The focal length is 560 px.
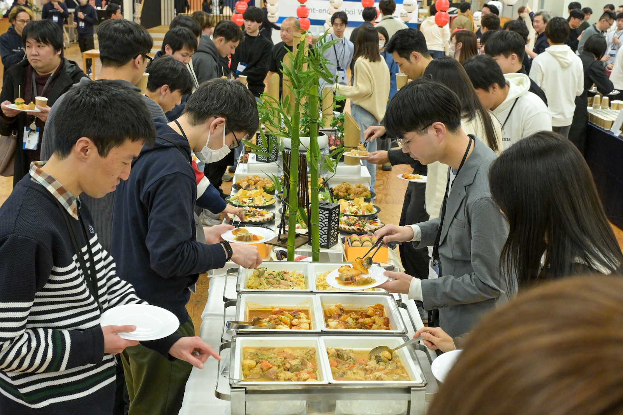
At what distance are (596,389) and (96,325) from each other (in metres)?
1.31

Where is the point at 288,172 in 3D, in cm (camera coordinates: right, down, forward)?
(-10, -16, 253)

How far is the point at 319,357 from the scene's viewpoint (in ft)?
5.66

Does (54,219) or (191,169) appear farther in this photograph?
(191,169)

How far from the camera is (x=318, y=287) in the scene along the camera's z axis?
7.18ft

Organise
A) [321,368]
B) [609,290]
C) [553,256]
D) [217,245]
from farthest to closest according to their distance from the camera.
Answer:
[217,245], [321,368], [553,256], [609,290]

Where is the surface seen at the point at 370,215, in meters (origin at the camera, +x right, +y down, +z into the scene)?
(0.34, 0.04, 3.22)

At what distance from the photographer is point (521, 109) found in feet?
10.3

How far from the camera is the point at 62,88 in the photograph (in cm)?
330

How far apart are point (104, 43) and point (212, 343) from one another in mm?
1576

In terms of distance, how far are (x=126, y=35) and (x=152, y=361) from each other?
1.60 meters

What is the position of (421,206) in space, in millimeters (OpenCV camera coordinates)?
(690, -9, 3557)

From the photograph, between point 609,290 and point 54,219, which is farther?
point 54,219

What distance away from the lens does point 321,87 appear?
548cm

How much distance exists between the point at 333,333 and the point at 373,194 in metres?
2.02

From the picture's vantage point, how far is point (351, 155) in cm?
402

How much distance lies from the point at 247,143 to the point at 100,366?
1.06 meters

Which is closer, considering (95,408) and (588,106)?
(95,408)

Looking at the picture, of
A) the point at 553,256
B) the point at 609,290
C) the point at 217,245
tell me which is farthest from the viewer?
the point at 217,245

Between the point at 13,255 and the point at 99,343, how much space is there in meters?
0.30

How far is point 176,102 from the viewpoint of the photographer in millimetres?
3254

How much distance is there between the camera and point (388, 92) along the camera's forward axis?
5766mm

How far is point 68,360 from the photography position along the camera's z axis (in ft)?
4.33
